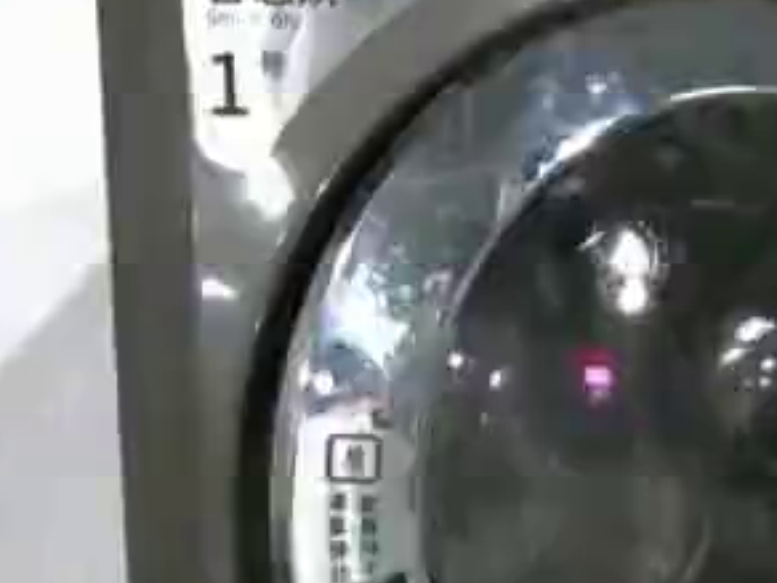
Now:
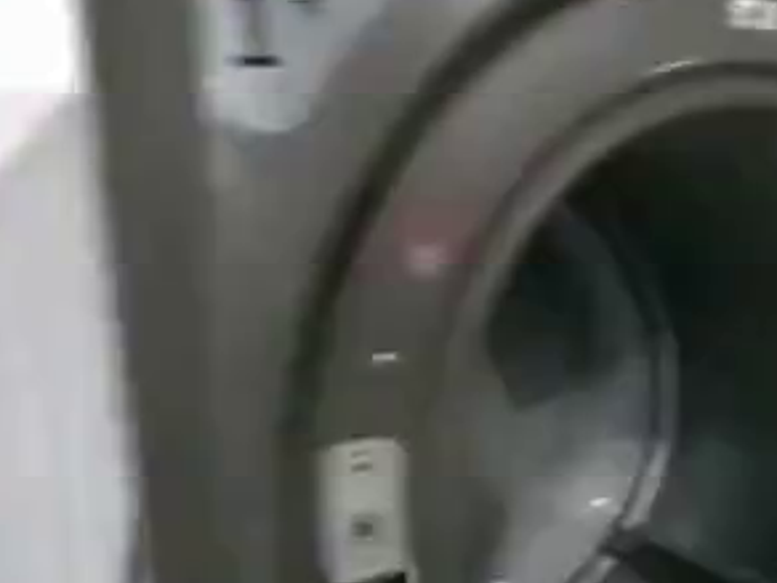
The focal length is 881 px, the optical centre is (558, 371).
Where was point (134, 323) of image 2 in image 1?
[125, 327]
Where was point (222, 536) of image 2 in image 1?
[187, 511]
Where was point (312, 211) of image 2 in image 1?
[273, 235]
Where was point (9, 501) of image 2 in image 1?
[111, 541]
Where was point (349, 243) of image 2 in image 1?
[306, 262]
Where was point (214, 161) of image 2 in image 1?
[192, 193]
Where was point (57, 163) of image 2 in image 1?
hidden
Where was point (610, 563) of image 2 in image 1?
out of view
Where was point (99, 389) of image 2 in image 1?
hidden
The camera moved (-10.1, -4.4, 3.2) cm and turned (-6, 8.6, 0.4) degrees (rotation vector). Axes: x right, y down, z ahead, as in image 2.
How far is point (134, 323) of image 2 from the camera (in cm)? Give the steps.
Match in image 1: (125, 327)
Lens distortion: small
Without the rotation = (125, 327) rotated by (6, -8.6, -0.4) degrees = (-61, 229)
Disparity in x = -61 − 134 = -195 px
Pixels from centre = -61 − 558 = -619 px
Depth = (focal length × move right − pixels from centre × move ahead) ÷ disparity = (881 × (-10.1) − (-619) × 3.2) ÷ (-195) = (-8898.1 − (-1980.8)) ÷ (-195) = -6917.3 ÷ (-195) = 35.5 cm
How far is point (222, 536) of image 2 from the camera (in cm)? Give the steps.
Match in image 1: (187, 511)
Lens distortion: small
Without the rotation = (187, 511) rotated by (6, -8.6, -0.4) degrees = (26, 428)
Disparity in x = 26 − 222 = -196 px
Pixels from centre = 26 − 558 = -532 px
Depth = (focal length × move right − pixels from centre × move ahead) ÷ disparity = (881 × (-10.1) − (-532) × 3.2) ÷ (-196) = (-8898.1 − (-1702.4)) ÷ (-196) = -7195.7 ÷ (-196) = 36.7 cm
